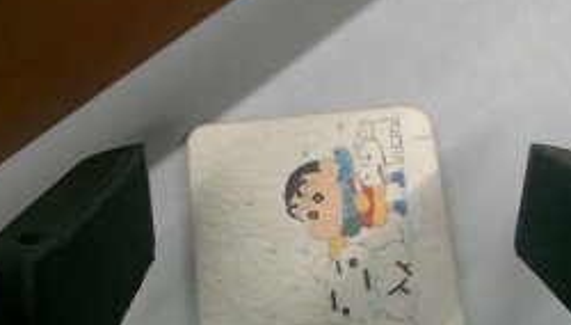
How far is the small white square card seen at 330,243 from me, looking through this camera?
0.110 m
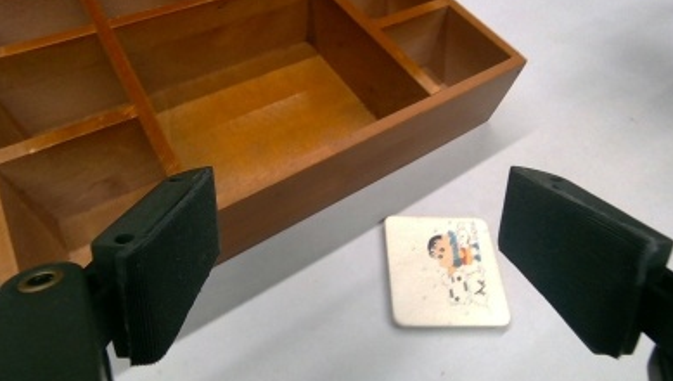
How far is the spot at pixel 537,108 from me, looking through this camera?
0.264 m
